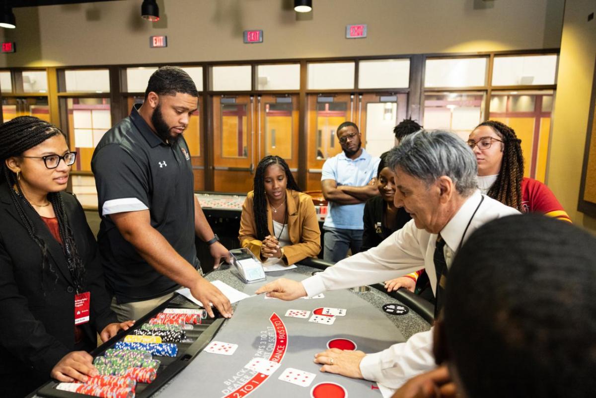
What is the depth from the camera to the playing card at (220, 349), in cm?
126.2
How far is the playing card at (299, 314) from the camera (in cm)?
154.1
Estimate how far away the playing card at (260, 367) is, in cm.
116.5
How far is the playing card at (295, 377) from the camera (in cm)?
111.6
